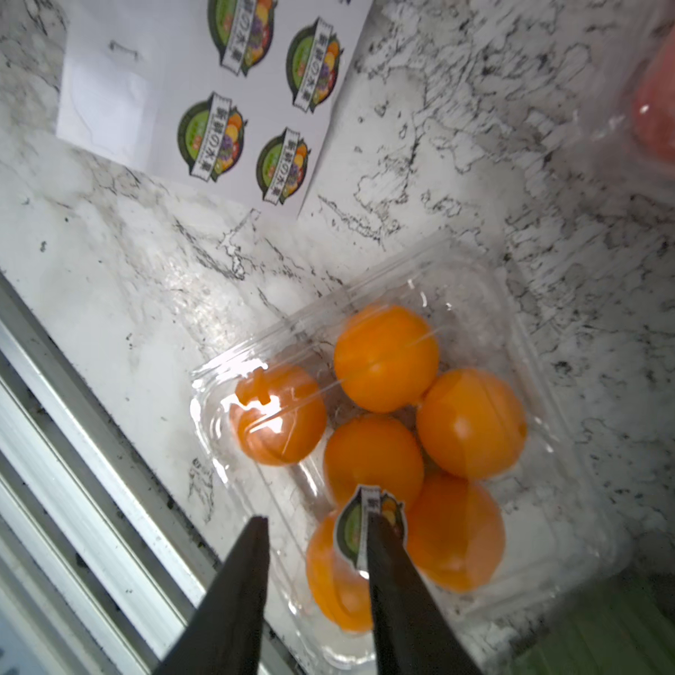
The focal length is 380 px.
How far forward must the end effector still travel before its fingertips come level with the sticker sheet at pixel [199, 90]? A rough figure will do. 80 millimeters.
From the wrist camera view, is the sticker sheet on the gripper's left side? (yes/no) Yes.
